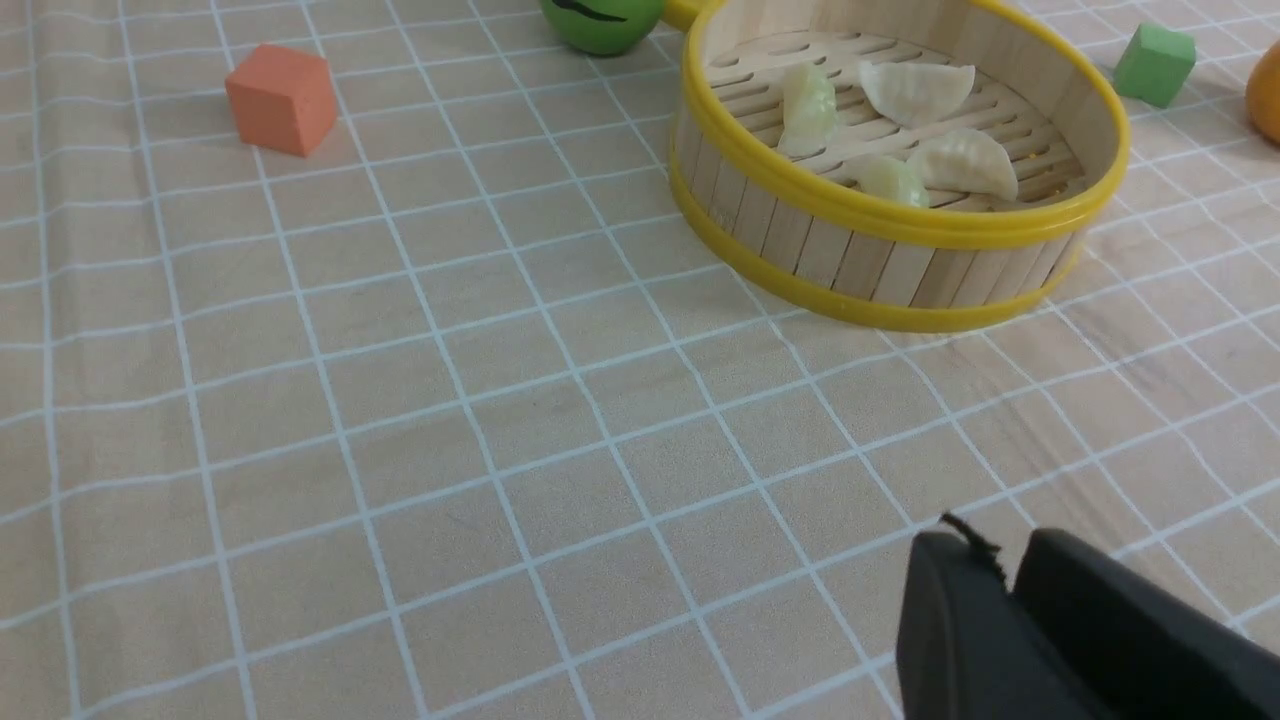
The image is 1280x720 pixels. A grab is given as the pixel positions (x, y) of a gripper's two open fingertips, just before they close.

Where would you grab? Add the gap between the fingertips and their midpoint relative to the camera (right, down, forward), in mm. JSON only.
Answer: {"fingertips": [[200, 110], [357, 144]], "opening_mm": 79, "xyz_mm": [-179, -119, 445]}

